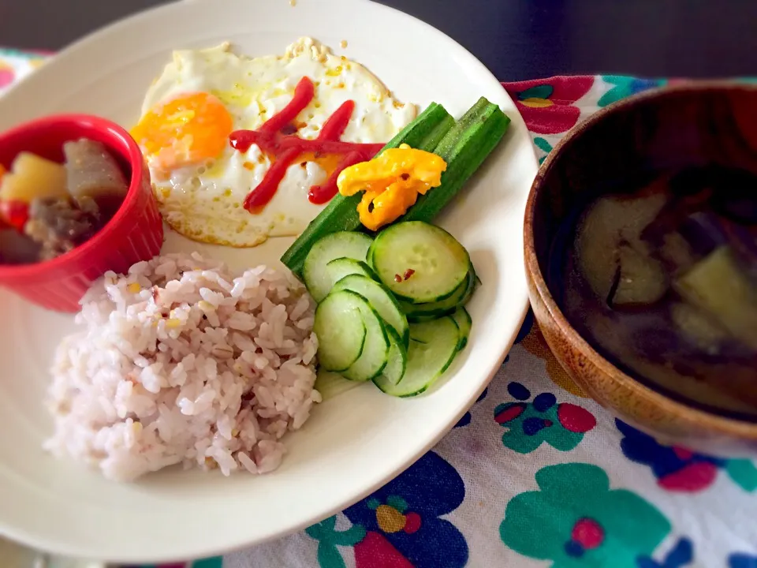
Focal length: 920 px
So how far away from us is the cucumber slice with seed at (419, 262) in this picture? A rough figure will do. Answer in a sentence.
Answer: The depth is 34cm.
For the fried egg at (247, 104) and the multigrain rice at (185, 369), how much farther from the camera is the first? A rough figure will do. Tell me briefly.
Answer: Around 10cm, I think.
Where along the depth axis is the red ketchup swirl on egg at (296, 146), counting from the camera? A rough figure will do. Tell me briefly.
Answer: Looks like 40cm.
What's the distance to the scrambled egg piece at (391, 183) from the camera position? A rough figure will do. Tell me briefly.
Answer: Estimated at 37cm.
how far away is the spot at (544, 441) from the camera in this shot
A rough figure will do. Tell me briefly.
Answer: 32cm from the camera.
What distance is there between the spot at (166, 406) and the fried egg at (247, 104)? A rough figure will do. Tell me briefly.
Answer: Looks like 16cm.
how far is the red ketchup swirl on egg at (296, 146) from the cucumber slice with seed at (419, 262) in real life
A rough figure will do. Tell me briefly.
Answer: Close to 10cm.
